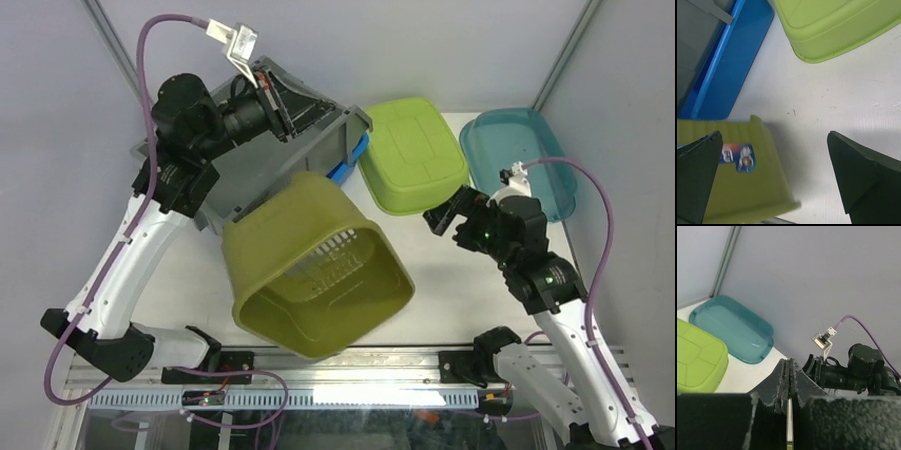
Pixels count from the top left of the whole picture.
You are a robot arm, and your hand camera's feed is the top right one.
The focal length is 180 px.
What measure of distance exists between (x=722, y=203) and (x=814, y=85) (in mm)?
275

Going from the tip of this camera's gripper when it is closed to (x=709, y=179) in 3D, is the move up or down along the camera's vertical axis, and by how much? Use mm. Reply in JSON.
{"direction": "down", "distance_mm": 27}

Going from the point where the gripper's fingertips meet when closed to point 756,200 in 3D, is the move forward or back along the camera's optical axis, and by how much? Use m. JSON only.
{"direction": "forward", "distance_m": 0.092}

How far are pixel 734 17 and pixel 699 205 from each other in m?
0.354

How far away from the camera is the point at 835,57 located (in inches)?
14.45

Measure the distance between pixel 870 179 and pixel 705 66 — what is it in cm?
39.3

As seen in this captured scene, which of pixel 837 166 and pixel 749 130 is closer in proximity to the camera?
pixel 837 166

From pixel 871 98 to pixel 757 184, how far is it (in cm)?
23.8

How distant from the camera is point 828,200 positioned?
0.344 meters

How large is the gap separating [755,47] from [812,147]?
0.284m

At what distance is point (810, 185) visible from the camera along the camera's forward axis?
0.366 m

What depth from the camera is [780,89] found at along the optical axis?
42.9 cm

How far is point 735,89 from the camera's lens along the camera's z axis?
475 millimetres

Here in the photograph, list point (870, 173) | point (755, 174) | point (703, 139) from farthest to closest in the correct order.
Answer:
point (755, 174), point (703, 139), point (870, 173)

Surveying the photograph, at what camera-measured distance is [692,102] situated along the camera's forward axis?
0.400 m

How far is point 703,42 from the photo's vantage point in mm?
354

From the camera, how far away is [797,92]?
404 millimetres

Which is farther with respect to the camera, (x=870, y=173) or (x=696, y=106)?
(x=696, y=106)

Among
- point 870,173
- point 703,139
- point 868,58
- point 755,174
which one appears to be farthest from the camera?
point 868,58

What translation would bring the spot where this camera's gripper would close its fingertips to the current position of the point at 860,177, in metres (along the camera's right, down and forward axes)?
(0.048, 0.015, -0.054)

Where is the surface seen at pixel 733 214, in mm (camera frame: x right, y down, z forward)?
(-67, 123, 211)

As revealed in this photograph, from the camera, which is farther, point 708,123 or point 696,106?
point 696,106

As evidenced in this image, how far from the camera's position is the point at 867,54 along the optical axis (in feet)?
1.105

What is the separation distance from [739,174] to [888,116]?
25.4cm

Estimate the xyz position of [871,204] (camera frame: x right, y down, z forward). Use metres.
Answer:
(0.038, 0.042, 0.085)

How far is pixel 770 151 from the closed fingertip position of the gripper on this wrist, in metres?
0.179

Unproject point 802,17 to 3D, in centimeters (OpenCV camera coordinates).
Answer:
(2.3, -16.7, 32.3)
